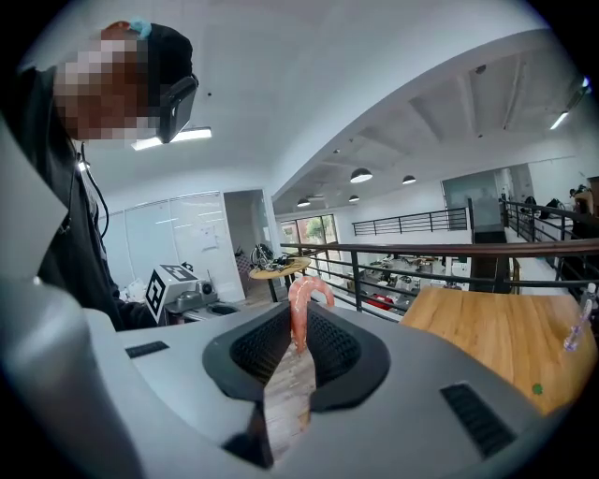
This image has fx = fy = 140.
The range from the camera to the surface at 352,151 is 3.573 m.
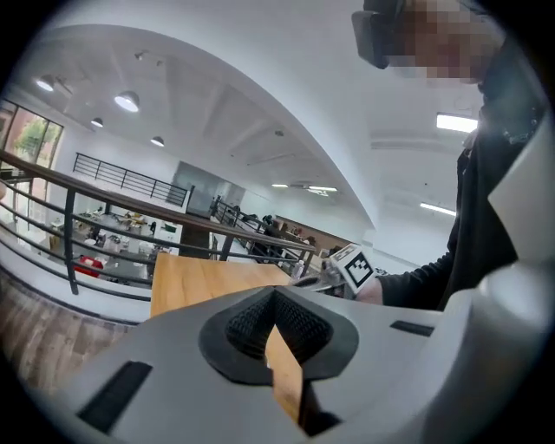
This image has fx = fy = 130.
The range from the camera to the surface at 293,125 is 1.019 m.
